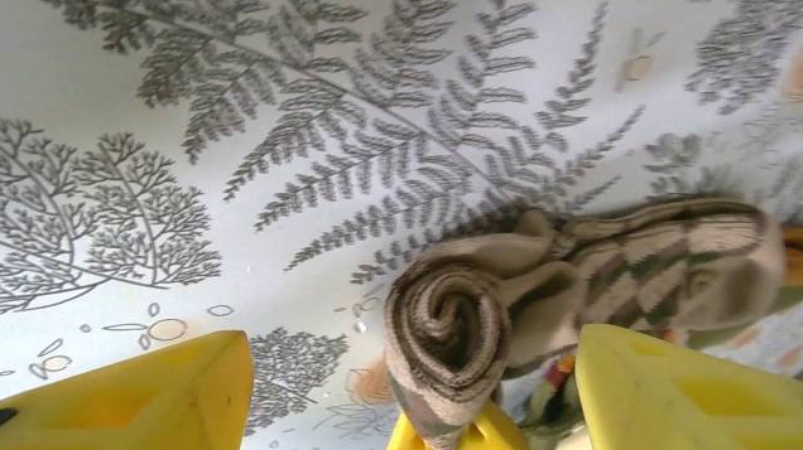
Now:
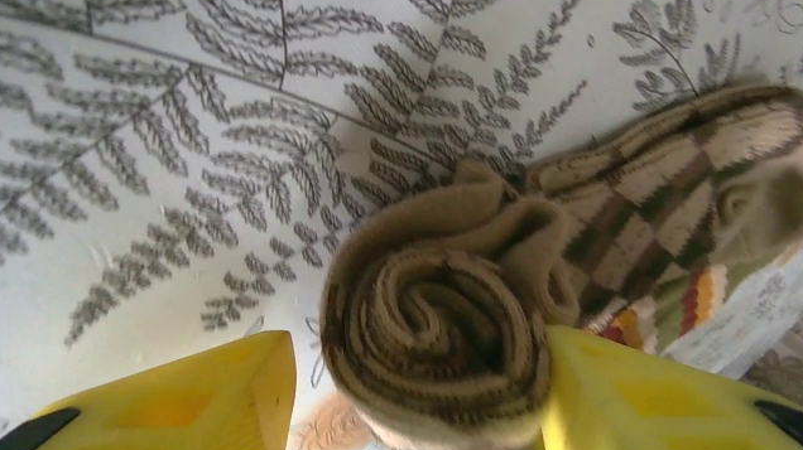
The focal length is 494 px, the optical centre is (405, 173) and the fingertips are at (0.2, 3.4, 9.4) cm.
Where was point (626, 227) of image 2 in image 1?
[619, 280]
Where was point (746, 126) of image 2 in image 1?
[720, 228]
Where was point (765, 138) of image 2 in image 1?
[731, 239]
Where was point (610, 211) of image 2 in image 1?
[613, 264]
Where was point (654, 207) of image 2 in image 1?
[642, 269]
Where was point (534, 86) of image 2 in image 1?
[588, 173]
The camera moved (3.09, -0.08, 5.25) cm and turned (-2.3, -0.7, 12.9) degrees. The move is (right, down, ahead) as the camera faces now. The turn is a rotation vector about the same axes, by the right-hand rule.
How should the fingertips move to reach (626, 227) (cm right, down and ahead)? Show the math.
Same point in image 1: (619, 280)
Lens distortion: small, but the point shifts too little to triangulate reliably
Estimated depth ≈ 14.3 cm
Right of the camera = (x - centre x) · depth / focal length = (626 - 405) · 14.3 / 494 = 6.4 cm
Down from the camera = (y - centre y) · depth / focal length = (227 - 173) · 14.3 / 494 = 1.6 cm
From the fingertips = (right, down, depth) - fingertips = (6.4, 1.6, 14.3) - (0.2, 3.4, 9.4) = (6.2, -1.8, 4.9) cm
Would closing now pinch that exact spot? no
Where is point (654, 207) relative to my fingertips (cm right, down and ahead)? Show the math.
Same point in image 1: (642, 269)
Lens distortion: small, but the point shifts too little to triangulate reliably
Estimated depth ≈ 14.5 cm
Right of the camera = (x - centre x) · depth / focal length = (654 - 405) · 14.5 / 494 = 7.3 cm
Down from the camera = (y - centre y) · depth / focal length = (207 - 173) · 14.5 / 494 = 1.0 cm
From the fingertips = (right, down, depth) - fingertips = (7.3, 1.0, 14.5) - (0.2, 3.4, 9.4) = (7.1, -2.4, 5.1) cm
Would closing now pinch that exact spot? no
